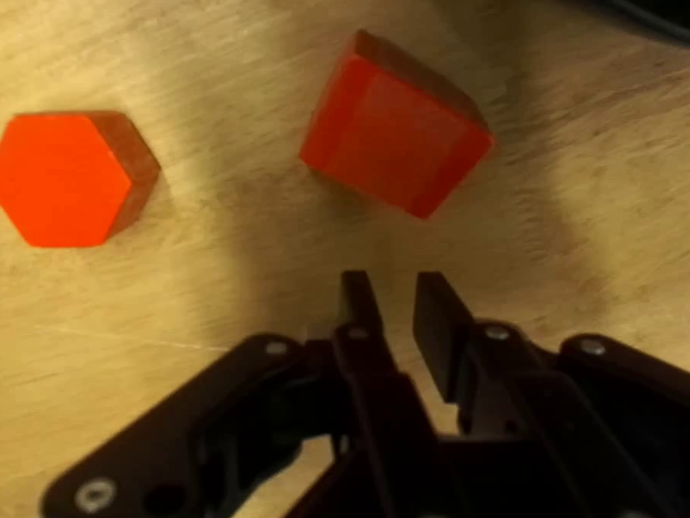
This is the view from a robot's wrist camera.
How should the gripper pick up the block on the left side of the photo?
Grip two opposite flat sides.
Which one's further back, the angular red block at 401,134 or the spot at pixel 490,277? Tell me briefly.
Looks like the spot at pixel 490,277.
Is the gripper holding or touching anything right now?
No, the gripper's jaws are empty and not touching either block.
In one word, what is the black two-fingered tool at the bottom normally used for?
Grasping
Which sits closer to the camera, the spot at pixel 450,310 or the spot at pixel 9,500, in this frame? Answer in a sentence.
The spot at pixel 450,310 is closer to the camera.
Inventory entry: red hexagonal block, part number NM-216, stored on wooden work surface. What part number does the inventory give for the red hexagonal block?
The inventory lists its part number as NM-216.
